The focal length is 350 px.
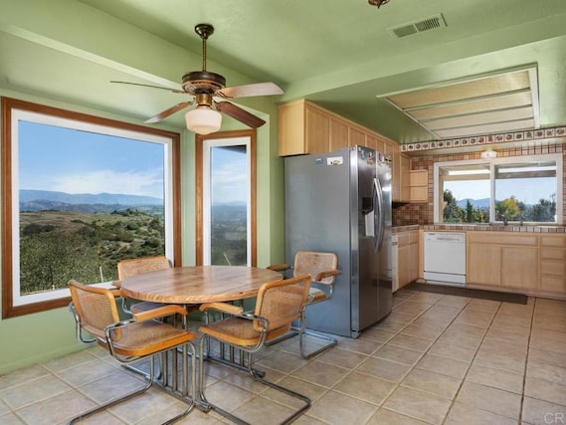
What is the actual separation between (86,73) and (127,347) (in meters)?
1.95

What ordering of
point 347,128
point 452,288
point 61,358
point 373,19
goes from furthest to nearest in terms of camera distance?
point 452,288 → point 347,128 → point 61,358 → point 373,19

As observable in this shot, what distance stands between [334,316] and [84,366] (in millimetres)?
2173

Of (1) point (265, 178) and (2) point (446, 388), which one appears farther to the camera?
(1) point (265, 178)

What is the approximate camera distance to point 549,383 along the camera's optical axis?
2.43 m

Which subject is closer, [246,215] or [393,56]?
[393,56]

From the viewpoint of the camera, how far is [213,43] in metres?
2.62

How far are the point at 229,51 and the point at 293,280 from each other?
186 cm

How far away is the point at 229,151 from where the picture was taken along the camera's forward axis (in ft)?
12.7

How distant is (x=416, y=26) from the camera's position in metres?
2.42

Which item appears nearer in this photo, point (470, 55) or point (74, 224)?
point (470, 55)

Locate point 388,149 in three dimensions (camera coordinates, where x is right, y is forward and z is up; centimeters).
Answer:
(166, 559, 99)

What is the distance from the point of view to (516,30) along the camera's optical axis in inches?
95.2

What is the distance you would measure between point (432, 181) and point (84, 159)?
18.3 feet

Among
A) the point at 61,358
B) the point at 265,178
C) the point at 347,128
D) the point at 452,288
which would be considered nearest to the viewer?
the point at 61,358

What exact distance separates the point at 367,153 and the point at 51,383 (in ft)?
10.4

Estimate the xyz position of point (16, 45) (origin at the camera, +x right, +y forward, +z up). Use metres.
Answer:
(-1.60, 2.10, 1.00)

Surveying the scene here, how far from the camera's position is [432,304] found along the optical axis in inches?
179

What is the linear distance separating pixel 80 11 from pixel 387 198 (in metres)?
3.12

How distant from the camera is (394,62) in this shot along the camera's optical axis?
9.51 ft

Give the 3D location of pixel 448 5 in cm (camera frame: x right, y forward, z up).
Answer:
(102, 220, 128)

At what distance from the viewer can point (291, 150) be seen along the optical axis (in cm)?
362

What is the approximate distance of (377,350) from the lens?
303 cm
